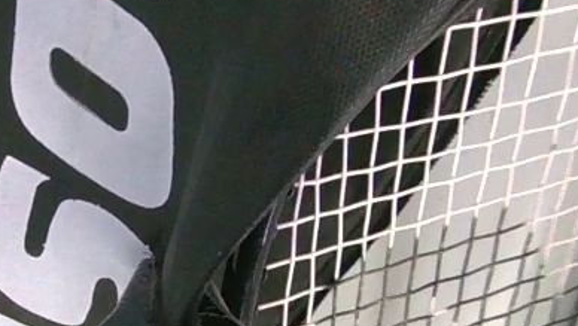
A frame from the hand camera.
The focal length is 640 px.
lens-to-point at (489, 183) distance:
0.324 metres
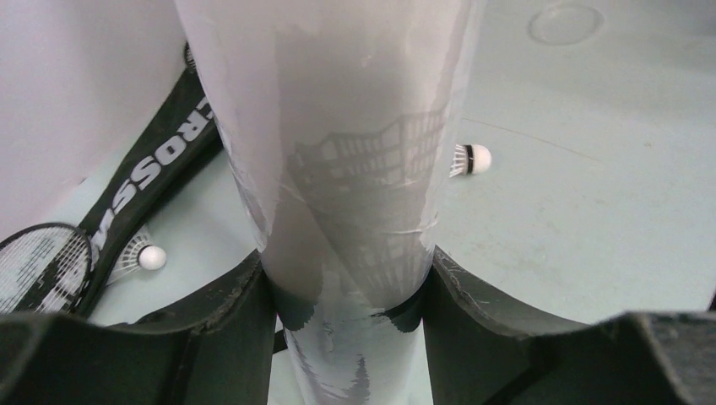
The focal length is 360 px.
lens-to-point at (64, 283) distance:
0.431 metres
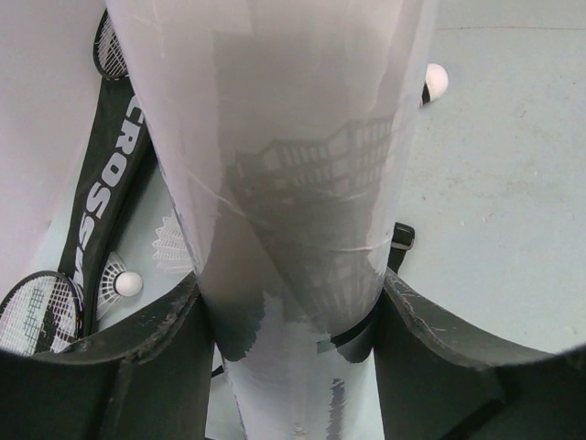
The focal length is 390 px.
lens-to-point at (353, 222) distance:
0.077 metres
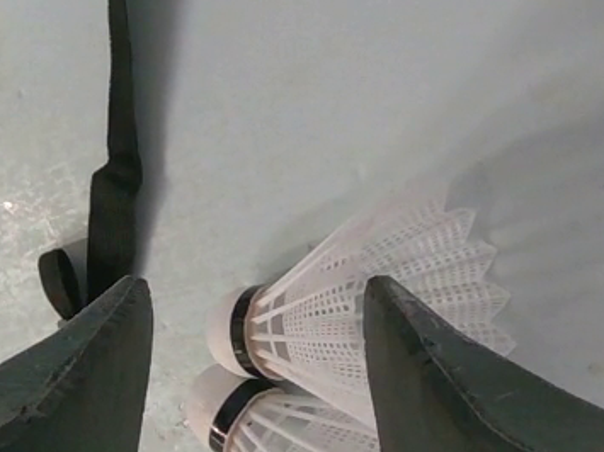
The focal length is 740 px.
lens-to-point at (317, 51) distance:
0.197 metres
